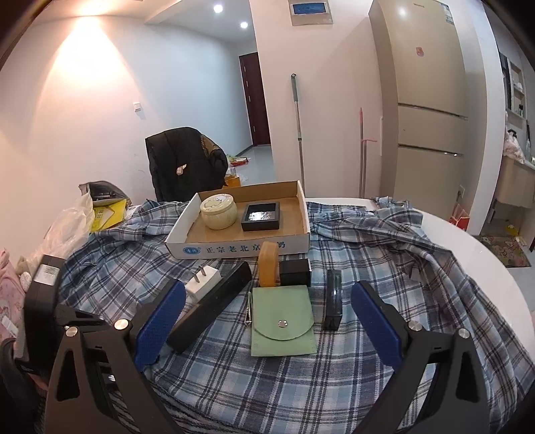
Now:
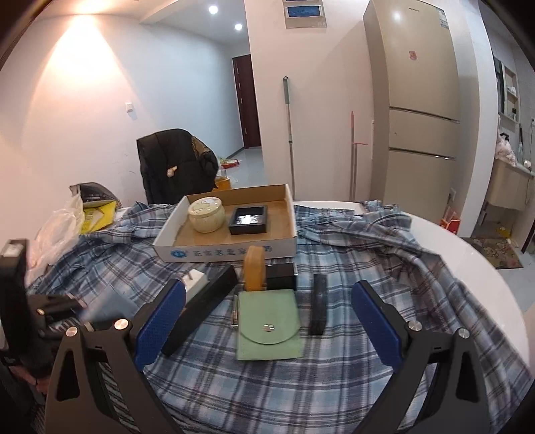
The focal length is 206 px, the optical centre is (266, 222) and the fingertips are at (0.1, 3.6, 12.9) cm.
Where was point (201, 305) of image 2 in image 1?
[215, 302]
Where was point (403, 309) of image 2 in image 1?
[415, 305]
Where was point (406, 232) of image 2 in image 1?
[417, 228]
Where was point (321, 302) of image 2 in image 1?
[335, 298]
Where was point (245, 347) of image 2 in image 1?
[259, 343]
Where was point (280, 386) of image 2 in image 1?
[293, 382]
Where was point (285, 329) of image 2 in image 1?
[298, 325]
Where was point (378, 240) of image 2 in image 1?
[390, 236]
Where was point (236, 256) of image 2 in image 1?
[250, 253]
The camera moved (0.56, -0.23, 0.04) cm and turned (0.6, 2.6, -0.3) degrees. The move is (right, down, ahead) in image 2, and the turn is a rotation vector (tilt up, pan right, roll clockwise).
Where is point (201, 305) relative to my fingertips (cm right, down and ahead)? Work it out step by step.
Same point in image 1: (215, 302)
Lens distortion: small
Corrected for the turn = (215, 302) rotated by (-0.6, -2.6, 0.3) degrees = (204, 305)
Shift in x = 204 - 201 = 3 px, too small to triangulate
Estimated depth ≈ 22.6 cm
Right of the camera ≈ -7.8 cm
Down from the camera ≈ 10.1 cm
Offset = (right, down, depth) - fingertips = (-7.8, 10.1, 22.6) - (0.1, 3.6, 12.9) = (-7.9, 6.5, 9.7) cm
Between the fingers? no
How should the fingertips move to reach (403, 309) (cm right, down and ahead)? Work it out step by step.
Same point in image 1: (415, 305)
Lens distortion: too large to triangulate
Estimated depth ≈ 20.4 cm
Right of the camera ≈ 17.6 cm
Down from the camera ≈ 11.1 cm
Offset = (right, down, depth) - fingertips = (17.6, 11.1, 20.4) - (0.1, 3.6, 12.9) = (17.5, 7.5, 7.5) cm
Between the fingers? no
